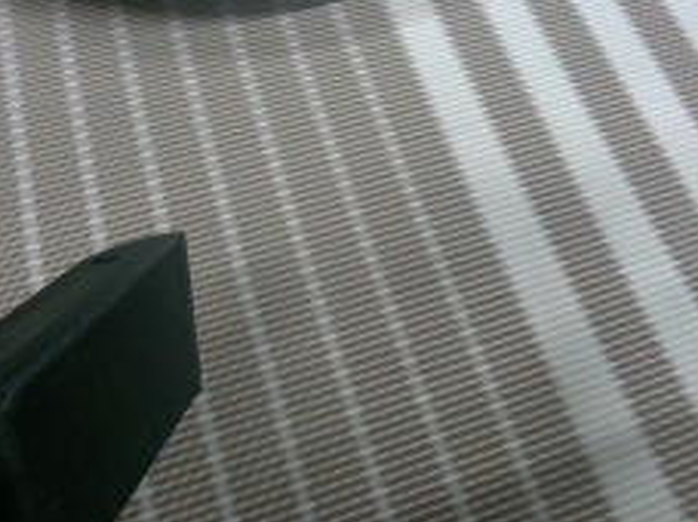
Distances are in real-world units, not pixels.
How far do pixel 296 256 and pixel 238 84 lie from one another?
4.7 centimetres

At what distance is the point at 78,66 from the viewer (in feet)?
0.543

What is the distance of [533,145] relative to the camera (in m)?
0.146

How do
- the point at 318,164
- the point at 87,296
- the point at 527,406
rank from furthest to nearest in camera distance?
the point at 318,164
the point at 527,406
the point at 87,296

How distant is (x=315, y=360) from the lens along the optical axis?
13.0 centimetres

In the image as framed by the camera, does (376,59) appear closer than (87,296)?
No

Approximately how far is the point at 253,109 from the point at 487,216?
0.194 ft

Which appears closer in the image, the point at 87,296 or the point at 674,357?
the point at 87,296

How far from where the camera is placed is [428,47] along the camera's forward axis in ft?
0.524

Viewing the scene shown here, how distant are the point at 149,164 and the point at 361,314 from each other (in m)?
0.059

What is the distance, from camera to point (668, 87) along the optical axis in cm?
14.9

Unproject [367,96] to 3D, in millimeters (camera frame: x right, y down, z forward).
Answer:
(5, -38, 155)

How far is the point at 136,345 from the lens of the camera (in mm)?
80

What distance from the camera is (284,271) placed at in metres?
0.138

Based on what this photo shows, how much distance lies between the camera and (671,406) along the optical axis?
120mm

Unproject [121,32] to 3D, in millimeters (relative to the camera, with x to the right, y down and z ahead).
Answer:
(-54, -56, 169)

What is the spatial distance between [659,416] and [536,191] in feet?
0.172

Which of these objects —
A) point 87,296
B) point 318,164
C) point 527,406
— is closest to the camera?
point 87,296

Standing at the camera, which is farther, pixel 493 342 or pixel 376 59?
pixel 376 59

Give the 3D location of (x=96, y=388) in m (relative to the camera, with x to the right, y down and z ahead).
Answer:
(-0.025, 0.013, 0.073)

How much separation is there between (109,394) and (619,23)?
14.5cm

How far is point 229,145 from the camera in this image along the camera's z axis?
152 millimetres

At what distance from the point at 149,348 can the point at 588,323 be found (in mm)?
84
